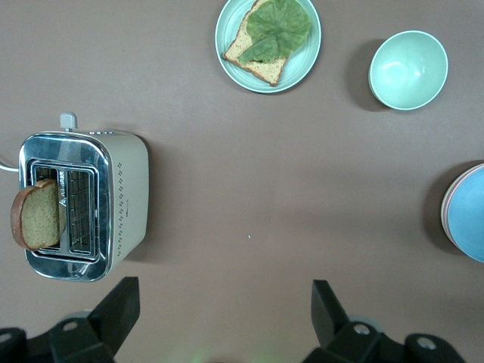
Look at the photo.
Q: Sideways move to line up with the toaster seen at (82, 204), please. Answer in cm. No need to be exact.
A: Left 26 cm
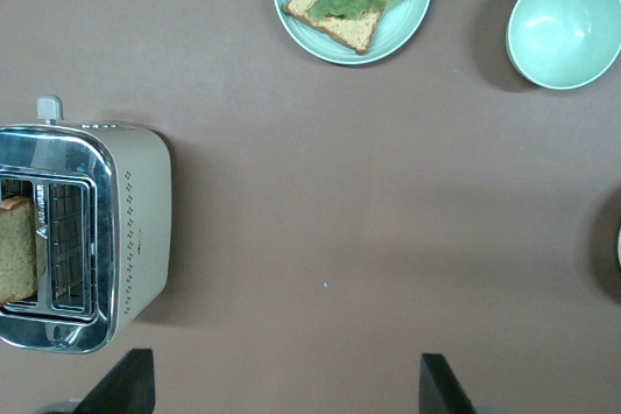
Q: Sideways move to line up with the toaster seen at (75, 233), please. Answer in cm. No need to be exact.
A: Left 26 cm
